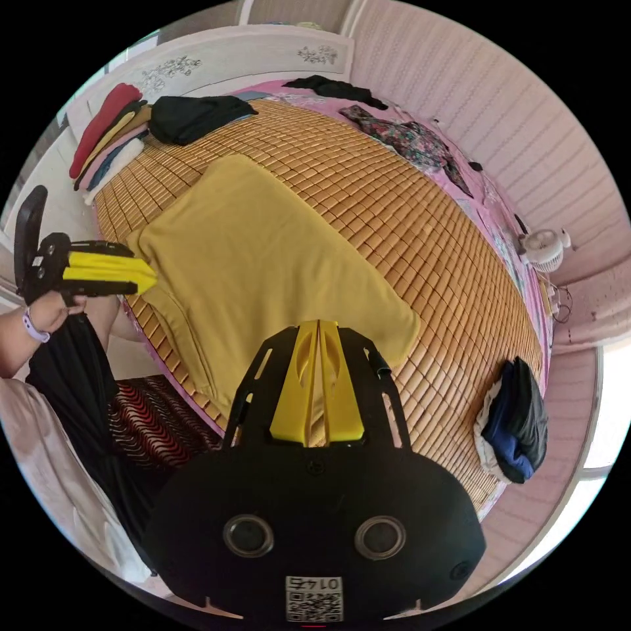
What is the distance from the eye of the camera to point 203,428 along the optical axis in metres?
0.434

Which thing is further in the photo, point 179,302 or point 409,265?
point 409,265

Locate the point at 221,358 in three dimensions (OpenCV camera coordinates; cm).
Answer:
(-13.9, 5.3, 24.4)

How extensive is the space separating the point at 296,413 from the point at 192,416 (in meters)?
0.594

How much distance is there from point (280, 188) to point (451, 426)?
23.68 inches

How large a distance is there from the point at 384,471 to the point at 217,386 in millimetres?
259

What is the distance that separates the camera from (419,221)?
1.225 ft

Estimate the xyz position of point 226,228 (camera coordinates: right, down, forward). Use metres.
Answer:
(-0.160, -0.166, 0.280)

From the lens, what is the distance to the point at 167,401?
413 millimetres

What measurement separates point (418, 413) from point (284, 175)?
556 millimetres

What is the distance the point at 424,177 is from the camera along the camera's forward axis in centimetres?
43.4

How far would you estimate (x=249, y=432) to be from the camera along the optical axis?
57 mm

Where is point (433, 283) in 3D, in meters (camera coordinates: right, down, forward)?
(0.248, -0.082, 0.340)

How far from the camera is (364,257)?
12.66 inches

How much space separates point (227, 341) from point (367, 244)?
30.2 cm

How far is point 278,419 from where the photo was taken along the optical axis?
62mm

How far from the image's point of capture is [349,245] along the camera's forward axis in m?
0.306

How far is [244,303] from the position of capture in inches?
10.35

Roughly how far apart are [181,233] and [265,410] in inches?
14.41

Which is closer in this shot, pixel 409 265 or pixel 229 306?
pixel 229 306

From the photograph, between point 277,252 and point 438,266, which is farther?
point 438,266
